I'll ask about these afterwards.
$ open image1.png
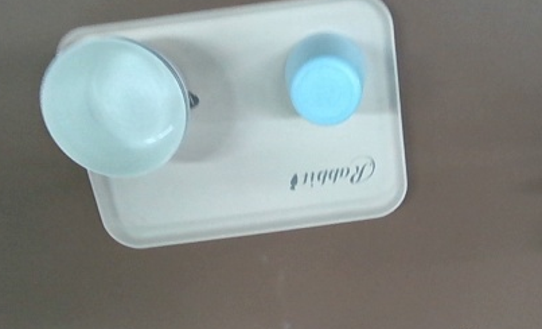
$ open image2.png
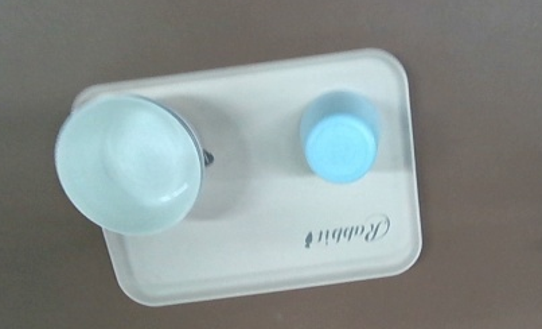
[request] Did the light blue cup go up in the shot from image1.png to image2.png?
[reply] No
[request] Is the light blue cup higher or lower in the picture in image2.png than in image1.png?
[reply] Lower
